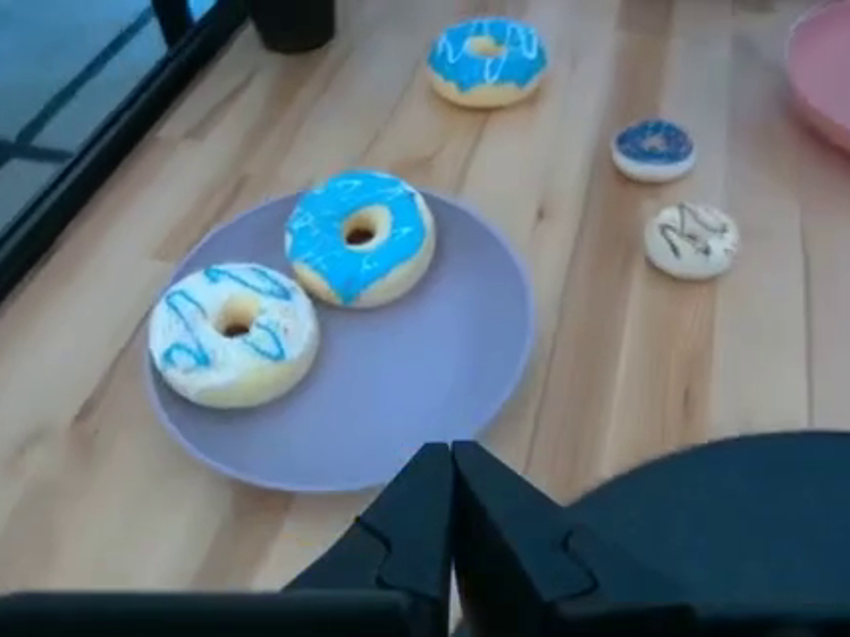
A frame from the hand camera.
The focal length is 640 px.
Input: the small blue sprinkled donut near (653,147) how wide
Measure in inches.
Output: 1.9
Input: The small cream donut near (236,333) less wide than 7 inches? Reply YES or NO.
Output: YES
Input: Checking: how far is the lavender plate near (412,382) from the small blue sprinkled donut near (653,147), in inches?
Output: 8.8
